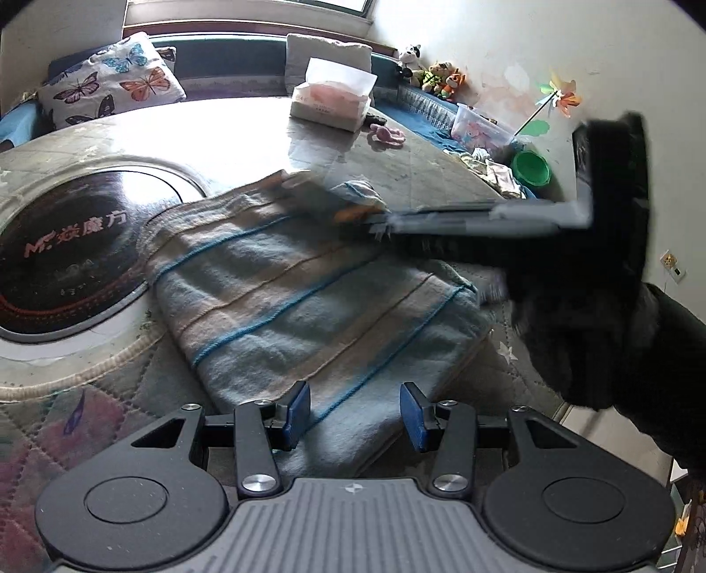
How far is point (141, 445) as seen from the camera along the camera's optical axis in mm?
71

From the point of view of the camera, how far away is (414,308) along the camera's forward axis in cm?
22.0

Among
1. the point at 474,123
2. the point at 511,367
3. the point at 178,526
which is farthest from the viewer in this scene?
the point at 474,123

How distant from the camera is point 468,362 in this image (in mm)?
219

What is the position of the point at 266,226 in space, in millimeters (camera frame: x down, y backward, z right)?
(-61, -229, -66)

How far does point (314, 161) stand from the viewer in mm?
384

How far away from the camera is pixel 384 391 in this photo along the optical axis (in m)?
0.181

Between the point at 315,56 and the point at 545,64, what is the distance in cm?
138.1

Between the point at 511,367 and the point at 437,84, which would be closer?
the point at 511,367

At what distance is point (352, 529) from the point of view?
0.050 m

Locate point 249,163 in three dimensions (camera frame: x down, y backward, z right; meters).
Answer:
(-0.171, -0.342, -0.126)

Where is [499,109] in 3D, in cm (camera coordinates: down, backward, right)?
(-128.7, -168.1, 91.1)

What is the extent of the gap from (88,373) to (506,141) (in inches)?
76.89

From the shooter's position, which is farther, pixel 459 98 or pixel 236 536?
pixel 459 98

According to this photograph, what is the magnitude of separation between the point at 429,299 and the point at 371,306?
0.146 ft

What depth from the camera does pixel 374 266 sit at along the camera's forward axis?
0.776ft

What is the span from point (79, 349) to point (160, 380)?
67 mm

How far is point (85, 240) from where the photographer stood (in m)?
0.208

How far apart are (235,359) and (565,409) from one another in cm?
26.8

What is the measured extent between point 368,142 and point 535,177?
1.563 meters

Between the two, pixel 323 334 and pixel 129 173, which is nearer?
pixel 323 334

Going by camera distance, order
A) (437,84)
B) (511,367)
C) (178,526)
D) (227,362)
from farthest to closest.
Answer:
(437,84) → (511,367) → (227,362) → (178,526)

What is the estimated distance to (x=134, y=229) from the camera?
231mm
